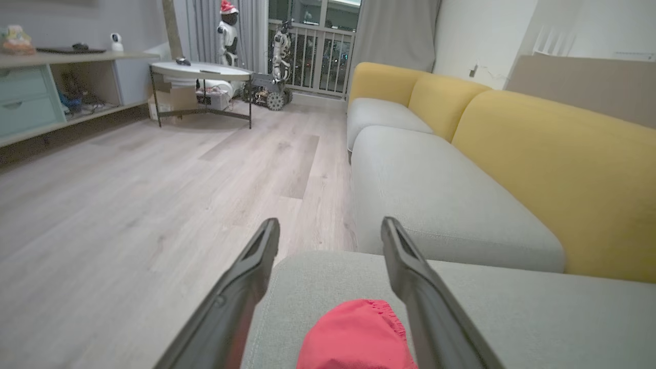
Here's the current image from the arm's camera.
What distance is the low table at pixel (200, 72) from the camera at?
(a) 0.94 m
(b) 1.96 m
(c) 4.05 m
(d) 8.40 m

b

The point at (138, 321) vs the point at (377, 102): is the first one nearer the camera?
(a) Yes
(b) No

a

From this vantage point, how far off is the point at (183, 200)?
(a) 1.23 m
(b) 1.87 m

a

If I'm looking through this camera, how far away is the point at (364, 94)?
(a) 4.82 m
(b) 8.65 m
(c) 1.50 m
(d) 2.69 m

d

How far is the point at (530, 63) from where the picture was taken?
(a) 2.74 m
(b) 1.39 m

b

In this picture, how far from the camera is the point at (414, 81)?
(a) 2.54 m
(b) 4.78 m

a

